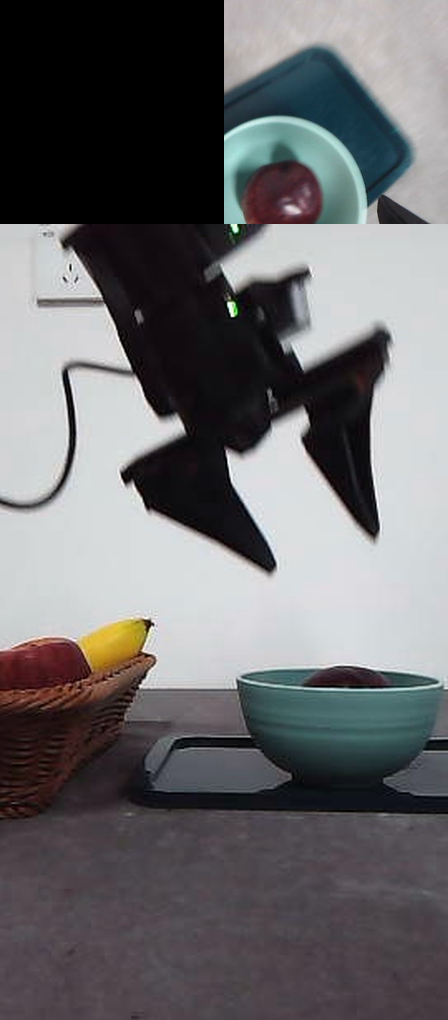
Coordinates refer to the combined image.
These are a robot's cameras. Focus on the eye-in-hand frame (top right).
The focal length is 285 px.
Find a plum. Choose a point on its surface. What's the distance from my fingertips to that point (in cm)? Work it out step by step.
Where the fingertips would meet: at (302, 204), depth ≈ 12.3 cm
Plum: at (281, 201), depth ≈ 20.7 cm
Forward = object depth - fingertip depth = 20.7 - 12.3 = 8.4 cm
Right of the fingertips ≈ -1.4 cm
Down from the fingertips ≈ 1.7 cm
Distance = √(forward² + right² + down²) = √(8.4² + (-1.4)² + 1.7²) = 8.7 cm
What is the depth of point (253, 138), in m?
0.234
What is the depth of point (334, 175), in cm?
23.4
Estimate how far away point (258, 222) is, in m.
0.210
